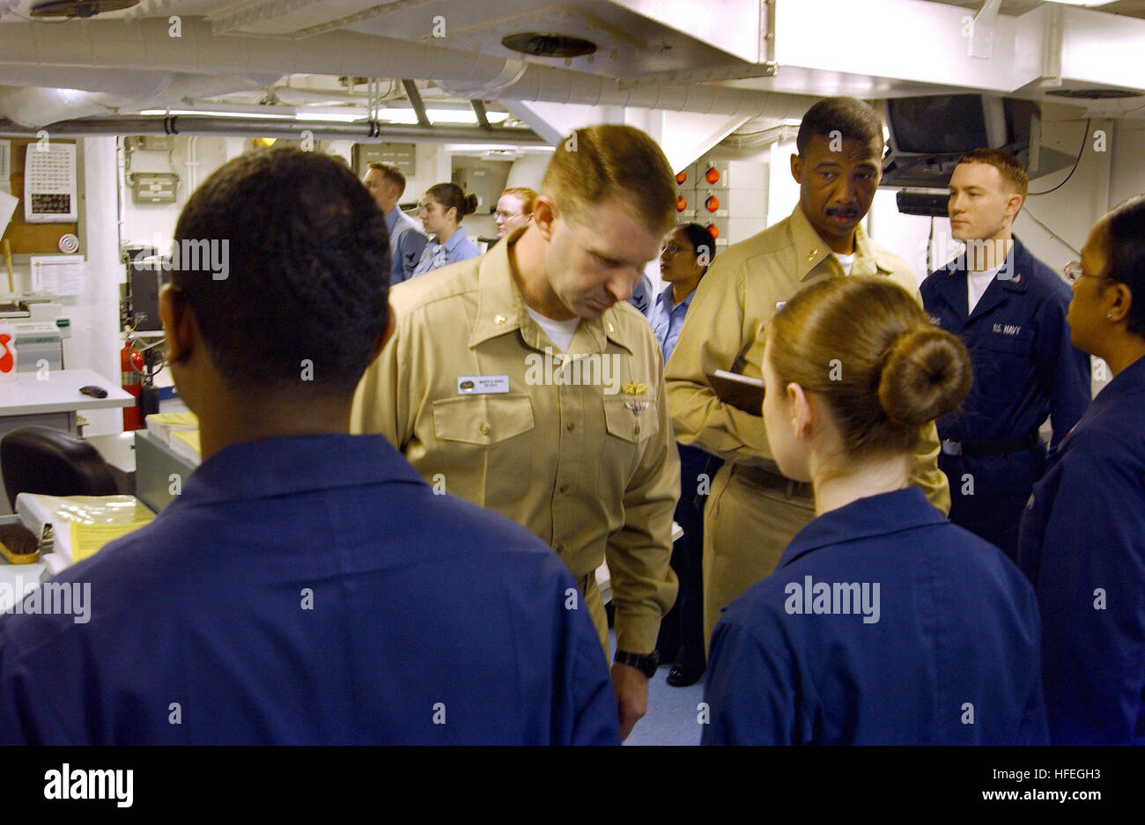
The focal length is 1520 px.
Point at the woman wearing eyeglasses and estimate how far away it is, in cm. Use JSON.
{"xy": [693, 460], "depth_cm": 469.8}
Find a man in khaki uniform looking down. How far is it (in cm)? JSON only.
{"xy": [552, 386], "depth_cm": 270.8}
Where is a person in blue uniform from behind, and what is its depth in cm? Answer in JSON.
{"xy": [871, 552], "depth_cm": 214.9}
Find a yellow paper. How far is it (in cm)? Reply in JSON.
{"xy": [96, 519], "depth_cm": 331.0}
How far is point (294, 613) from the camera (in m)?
1.824
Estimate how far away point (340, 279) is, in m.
1.884
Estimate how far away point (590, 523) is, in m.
2.756
